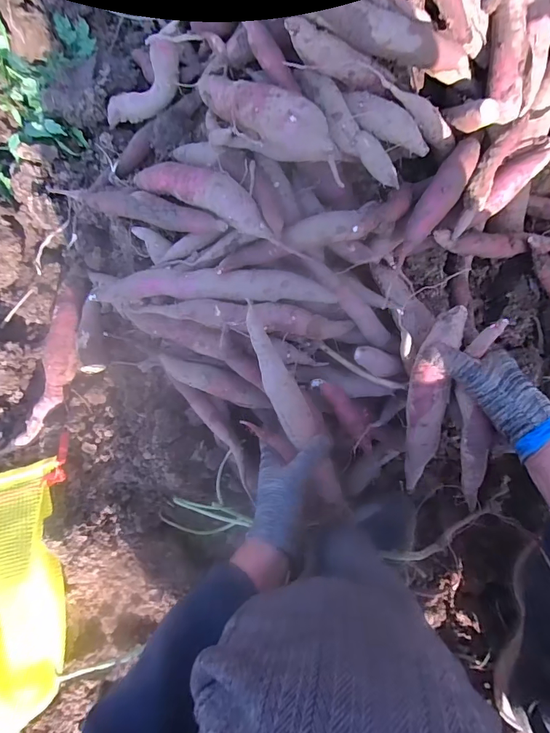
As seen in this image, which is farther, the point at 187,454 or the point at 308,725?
the point at 187,454

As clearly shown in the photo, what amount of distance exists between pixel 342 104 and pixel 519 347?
1.126 ft

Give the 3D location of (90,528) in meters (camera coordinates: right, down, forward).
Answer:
(-0.228, 0.200, 0.527)

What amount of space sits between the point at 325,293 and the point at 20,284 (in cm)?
50.0

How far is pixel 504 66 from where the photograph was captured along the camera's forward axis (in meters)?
0.389

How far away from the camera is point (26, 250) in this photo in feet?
2.101

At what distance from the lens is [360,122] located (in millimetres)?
397

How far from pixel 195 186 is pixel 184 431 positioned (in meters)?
0.283

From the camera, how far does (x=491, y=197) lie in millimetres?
426

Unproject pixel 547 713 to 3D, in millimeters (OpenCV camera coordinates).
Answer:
(298, 380, 467)

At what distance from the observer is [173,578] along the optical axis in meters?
0.571

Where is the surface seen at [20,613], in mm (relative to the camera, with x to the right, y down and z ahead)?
(-312, 303, 524)

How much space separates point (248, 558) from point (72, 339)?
37.7 centimetres

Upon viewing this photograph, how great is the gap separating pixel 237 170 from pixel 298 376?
9.21 inches

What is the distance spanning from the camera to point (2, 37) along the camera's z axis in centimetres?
60.2

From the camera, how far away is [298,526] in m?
0.431

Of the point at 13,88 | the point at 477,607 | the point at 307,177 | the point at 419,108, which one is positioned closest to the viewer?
the point at 419,108

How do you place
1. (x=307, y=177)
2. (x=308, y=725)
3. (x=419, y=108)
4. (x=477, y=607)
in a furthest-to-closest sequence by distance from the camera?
(x=477, y=607) > (x=307, y=177) > (x=419, y=108) > (x=308, y=725)

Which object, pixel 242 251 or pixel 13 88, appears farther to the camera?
pixel 13 88

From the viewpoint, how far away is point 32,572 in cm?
51.4

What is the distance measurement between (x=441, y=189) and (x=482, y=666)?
1.951ft

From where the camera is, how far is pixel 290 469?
44.4 centimetres

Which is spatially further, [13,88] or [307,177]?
[13,88]
